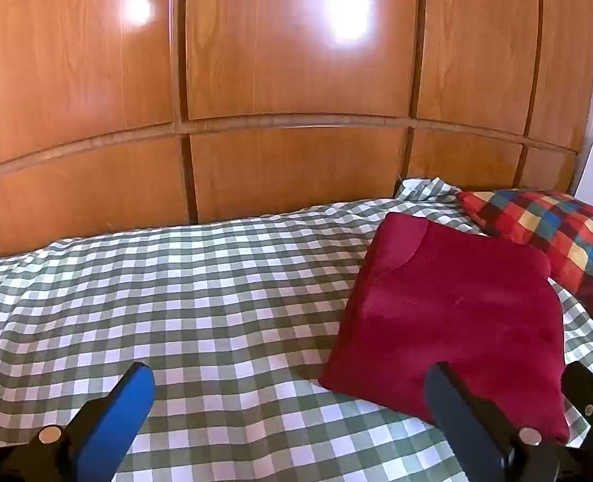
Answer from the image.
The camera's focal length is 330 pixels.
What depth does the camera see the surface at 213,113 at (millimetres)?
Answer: 443 millimetres.
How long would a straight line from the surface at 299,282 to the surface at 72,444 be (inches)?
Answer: 11.8 inches.
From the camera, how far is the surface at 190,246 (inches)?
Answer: 15.8 inches.
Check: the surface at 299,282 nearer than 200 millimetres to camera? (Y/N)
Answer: N.
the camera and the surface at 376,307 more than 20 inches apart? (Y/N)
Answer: N.
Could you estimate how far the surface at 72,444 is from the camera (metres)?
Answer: 0.056 metres.
